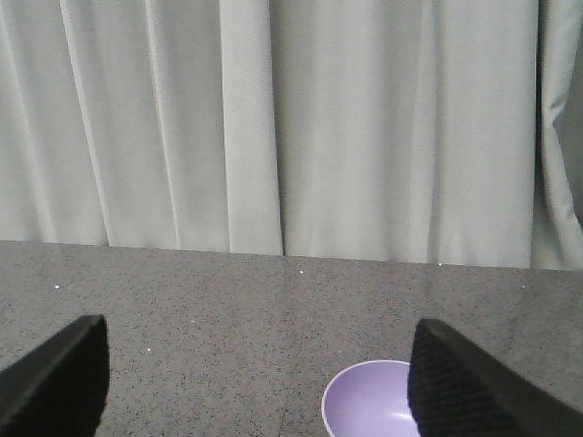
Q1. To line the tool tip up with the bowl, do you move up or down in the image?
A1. down

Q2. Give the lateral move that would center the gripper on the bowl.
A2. 107 mm right

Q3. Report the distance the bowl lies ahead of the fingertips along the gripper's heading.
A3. 292 mm

